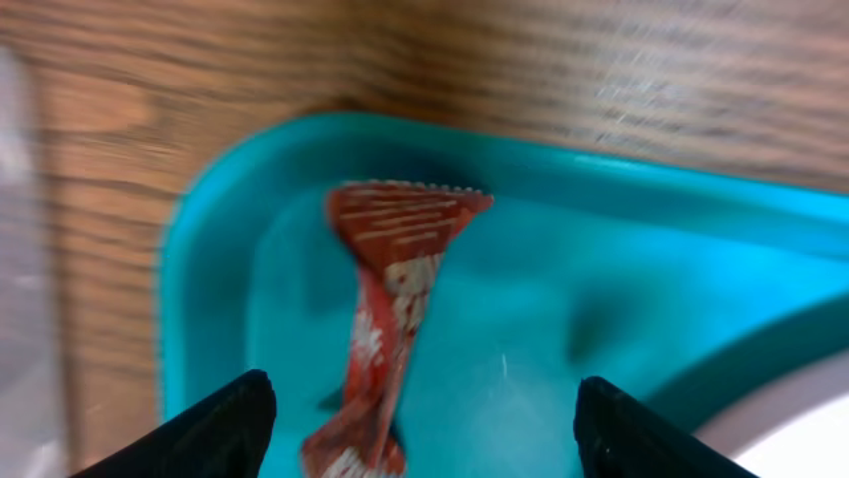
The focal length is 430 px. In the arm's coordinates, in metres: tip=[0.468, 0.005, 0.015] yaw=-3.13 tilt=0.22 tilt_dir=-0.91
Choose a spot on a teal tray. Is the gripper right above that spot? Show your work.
Teal tray: pixel (646, 274)
Going straight down, the gripper lands at: (431, 354)
Gap right in the picture ≈ 0.048 m
Gap up in the picture ≈ 0.025 m
Picture right, in the arm's axes = (cos(yaw), sin(yaw)) = (cos(-3.13), sin(-3.13)) = (-1.000, -0.012)
Picture up, in the arm's axes = (-sin(yaw), cos(yaw)) = (0.012, -1.000)
Move = gap right · picture right + gap up · picture up = 0.048 · (-1.000, -0.012) + 0.025 · (0.012, -1.000) = (-0.048, -0.026) m
Goal = tip + move = (0.468, 0.005) + (-0.048, -0.026) = (0.420, -0.021) m
Length of the move = √((-0.048)² + (-0.026)²) = 0.055 m
Lined up (within 0.02 m)? 0.055 ≥ 0.02, so no
